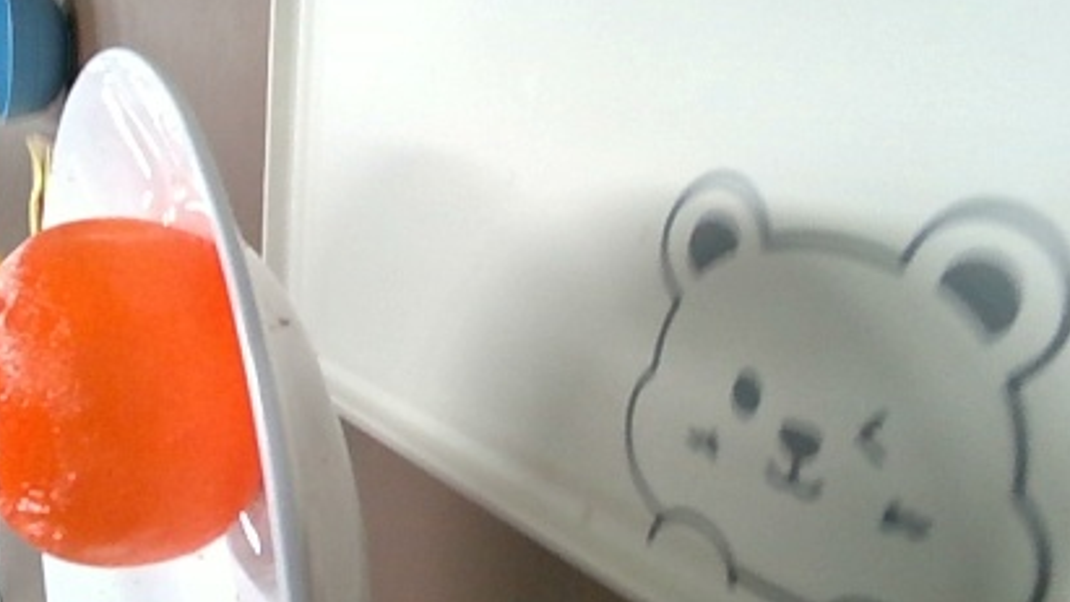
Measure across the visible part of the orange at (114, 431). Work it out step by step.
Physical size ~ 6.8 cm
Opposite edges: (85, 223), (133, 564)
Apparent size = sqrt((133 - 85)**2 + (564 - 223)**2) = 344 px
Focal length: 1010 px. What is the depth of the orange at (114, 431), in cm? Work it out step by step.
Depth = focal length * physical size / apparent size = 1010 * 6.8 / 344 = 20.0 cm
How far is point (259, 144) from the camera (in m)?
0.506
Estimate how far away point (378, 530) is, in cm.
41.8
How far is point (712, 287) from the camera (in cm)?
24.8
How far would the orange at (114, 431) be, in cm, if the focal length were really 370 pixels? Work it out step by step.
Depth = focal length * physical size / apparent size = 370 * 6.8 / 344 = 7.3 cm
